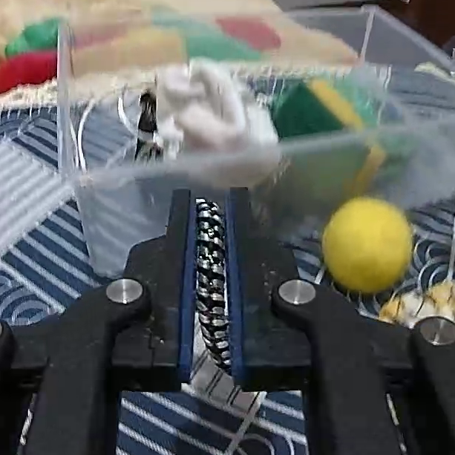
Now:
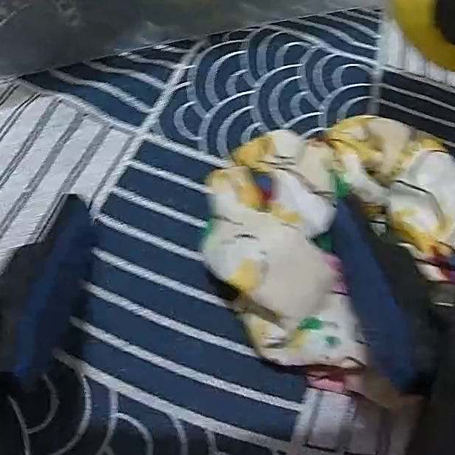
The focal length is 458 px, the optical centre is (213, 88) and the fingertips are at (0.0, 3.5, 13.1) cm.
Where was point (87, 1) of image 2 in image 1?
[271, 204]
